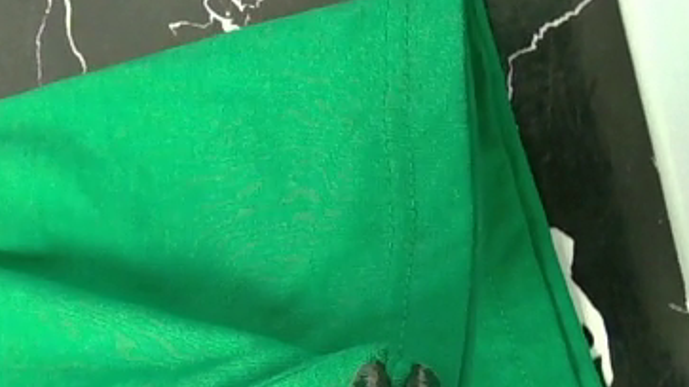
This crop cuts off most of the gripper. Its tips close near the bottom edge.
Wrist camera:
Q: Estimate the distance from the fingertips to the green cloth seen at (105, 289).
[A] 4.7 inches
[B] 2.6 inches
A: [A] 4.7 inches
